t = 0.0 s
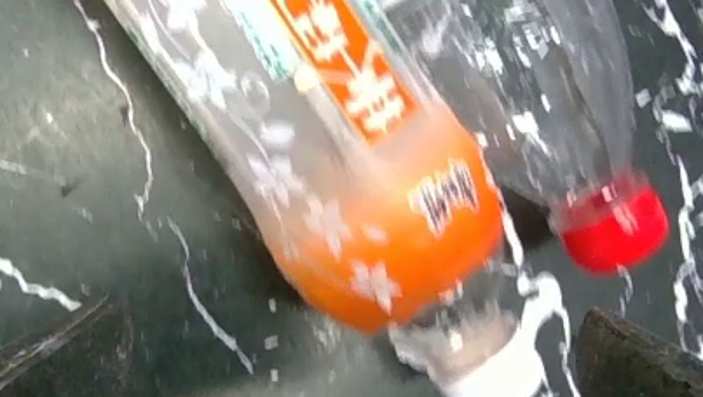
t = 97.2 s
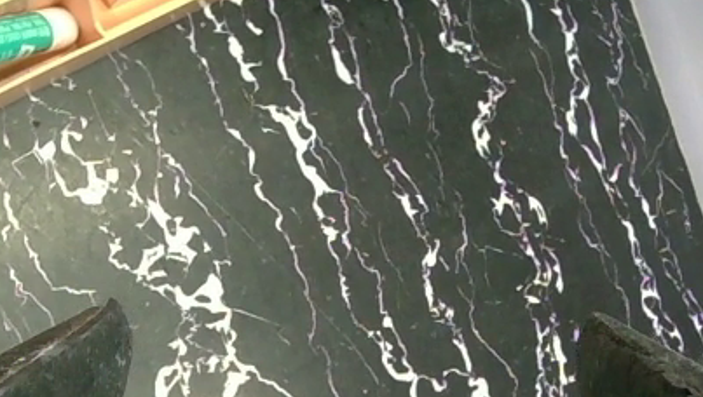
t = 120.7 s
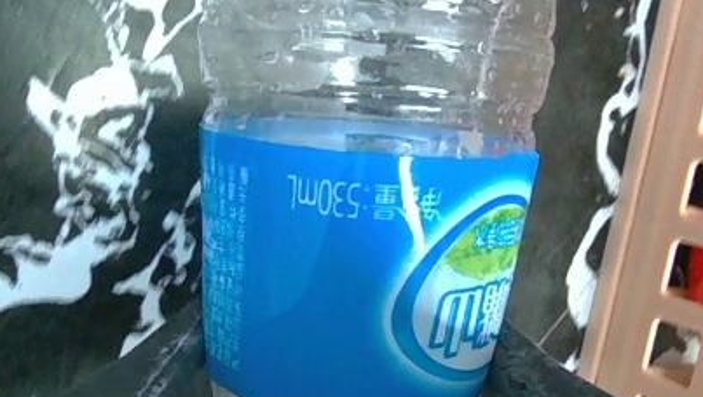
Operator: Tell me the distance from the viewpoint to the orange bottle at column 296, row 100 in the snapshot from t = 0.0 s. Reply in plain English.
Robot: The orange bottle at column 296, row 100 in the snapshot from t = 0.0 s sits 18.0 centimetres from the camera.
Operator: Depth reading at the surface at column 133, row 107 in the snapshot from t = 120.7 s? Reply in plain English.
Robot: The surface at column 133, row 107 in the snapshot from t = 120.7 s is at a depth of 14.6 centimetres.
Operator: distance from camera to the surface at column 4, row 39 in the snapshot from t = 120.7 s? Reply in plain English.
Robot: The depth of the surface at column 4, row 39 in the snapshot from t = 120.7 s is 13.5 centimetres.
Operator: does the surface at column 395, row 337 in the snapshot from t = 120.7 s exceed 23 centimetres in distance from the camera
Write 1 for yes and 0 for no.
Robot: 0
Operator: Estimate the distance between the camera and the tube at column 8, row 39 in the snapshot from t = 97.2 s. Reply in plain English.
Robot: The camera is separated from the tube at column 8, row 39 in the snapshot from t = 97.2 s by 32.0 centimetres.
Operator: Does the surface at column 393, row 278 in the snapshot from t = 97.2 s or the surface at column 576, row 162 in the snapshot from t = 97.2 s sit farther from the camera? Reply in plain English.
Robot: From the camera's viewpoint, the farther of the surface at column 393, row 278 in the snapshot from t = 97.2 s and the surface at column 576, row 162 in the snapshot from t = 97.2 s is the surface at column 576, row 162 in the snapshot from t = 97.2 s.
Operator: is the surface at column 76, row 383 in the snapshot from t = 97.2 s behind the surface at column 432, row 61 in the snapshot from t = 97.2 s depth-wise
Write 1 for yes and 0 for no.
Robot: 0
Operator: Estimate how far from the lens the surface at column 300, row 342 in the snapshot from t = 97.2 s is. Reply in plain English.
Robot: The depth of the surface at column 300, row 342 in the snapshot from t = 97.2 s is 44.4 centimetres.
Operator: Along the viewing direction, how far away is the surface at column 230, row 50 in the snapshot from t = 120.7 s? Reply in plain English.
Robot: Relative to the camera, the surface at column 230, row 50 in the snapshot from t = 120.7 s sits at a depth of 10.6 centimetres.
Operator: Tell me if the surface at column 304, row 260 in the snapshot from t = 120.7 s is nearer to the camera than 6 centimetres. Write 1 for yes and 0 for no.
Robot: 0
